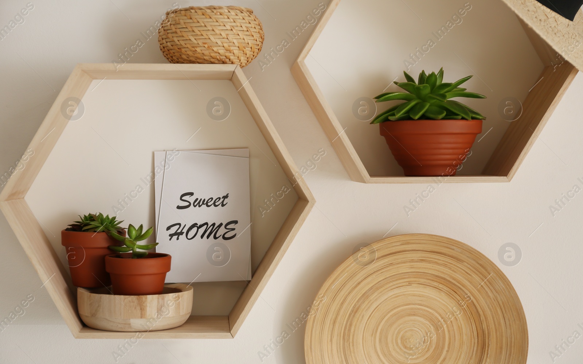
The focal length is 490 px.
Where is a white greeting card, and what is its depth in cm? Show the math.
Position in the image: (204, 214)
Endpoints: (198, 151), (210, 280)
Size in the image = sqrt((210 - 198)^2 + (280 - 151)^2) = 130 px
True size ≈ 18.4 cm
Depth = focal length * true size / size in the image = 490 * 18.4 / 130 = 69.4 cm
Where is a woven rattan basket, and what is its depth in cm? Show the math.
Position in the image: (210, 35)
Endpoints: (158, 35), (264, 35)
Size in the image = 264 - 158 = 106 px
True size ≈ 12.9 cm
Depth = focal length * true size / size in the image = 490 * 12.9 / 106 = 59.6 cm
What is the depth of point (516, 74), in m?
0.733
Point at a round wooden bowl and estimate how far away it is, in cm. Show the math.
Position in the image: (135, 308)
Endpoints: (79, 311), (191, 307)
Size in the image = sqrt((191 - 79)^2 + (311 - 307)^2) = 112 px
True size ≈ 13.5 cm
Depth = focal length * true size / size in the image = 490 * 13.5 / 112 = 59.1 cm
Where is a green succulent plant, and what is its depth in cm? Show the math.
Position in the image: (428, 100)
Endpoints: (376, 101), (485, 97)
Size in the image = sqrt((485 - 376)^2 + (101 - 97)^2) = 109 px
True size ≈ 14.2 cm
Depth = focal length * true size / size in the image = 490 * 14.2 / 109 = 63.8 cm
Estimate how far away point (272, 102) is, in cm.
71.4
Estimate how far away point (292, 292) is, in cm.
72.2
